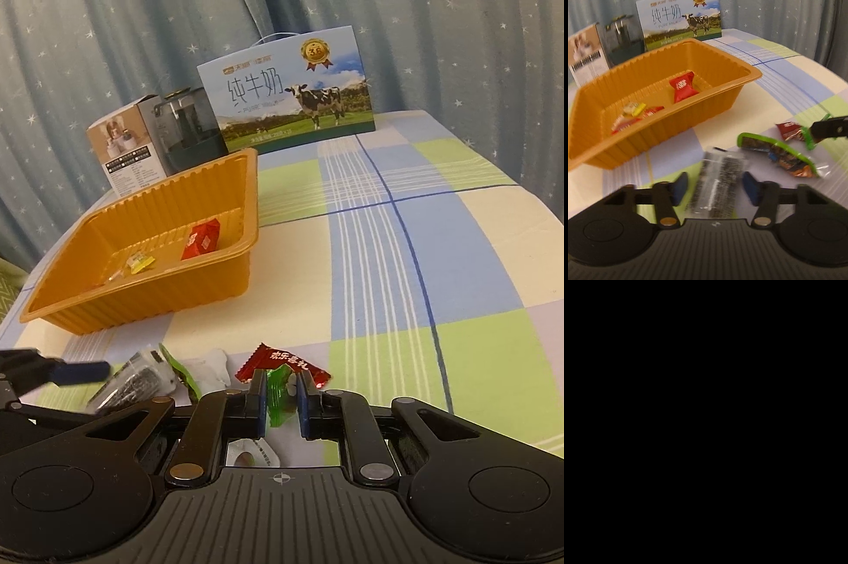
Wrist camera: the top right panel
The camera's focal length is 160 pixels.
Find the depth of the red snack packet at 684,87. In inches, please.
9.5 in from the camera.
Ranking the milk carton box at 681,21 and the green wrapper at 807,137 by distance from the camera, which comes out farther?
I'd go with the milk carton box.
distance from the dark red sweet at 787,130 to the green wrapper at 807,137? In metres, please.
Best guess: 0.028 m.
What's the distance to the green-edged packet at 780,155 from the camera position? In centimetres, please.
The camera is 15.4 cm from the green-edged packet at 780,155.
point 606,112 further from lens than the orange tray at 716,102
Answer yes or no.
yes
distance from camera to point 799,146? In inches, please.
I'd say 7.2 in.
